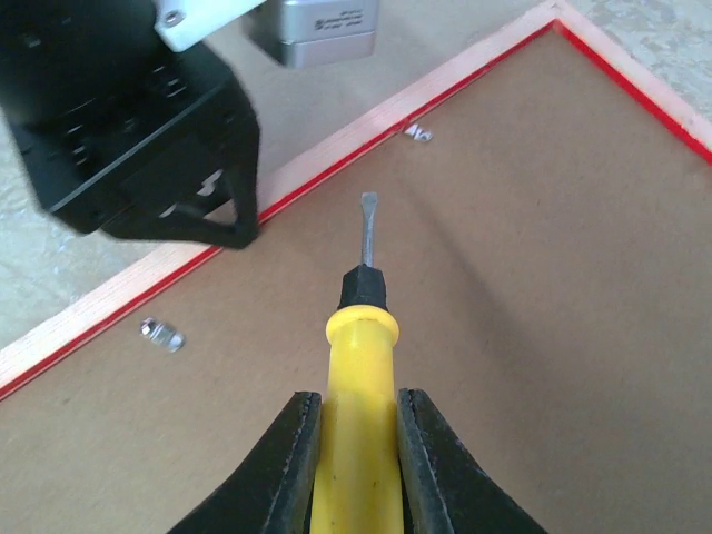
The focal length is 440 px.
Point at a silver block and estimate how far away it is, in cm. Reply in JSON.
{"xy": [324, 27], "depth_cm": 15.0}
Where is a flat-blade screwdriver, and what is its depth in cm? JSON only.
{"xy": [358, 368], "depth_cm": 9.8}
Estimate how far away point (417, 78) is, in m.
0.268
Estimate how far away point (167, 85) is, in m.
0.126
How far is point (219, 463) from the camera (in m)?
0.187
